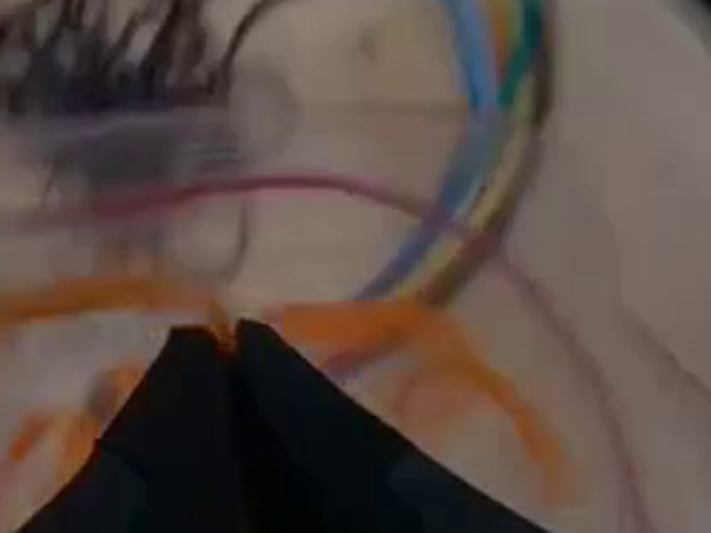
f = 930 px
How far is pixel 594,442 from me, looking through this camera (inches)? 11.0 inches
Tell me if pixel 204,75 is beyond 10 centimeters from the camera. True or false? true
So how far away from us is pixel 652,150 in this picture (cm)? 31.3 centimeters
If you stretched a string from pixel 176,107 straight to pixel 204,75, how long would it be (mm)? 16 millimeters
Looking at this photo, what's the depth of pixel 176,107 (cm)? 33.1 centimeters
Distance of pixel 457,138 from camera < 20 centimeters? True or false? false
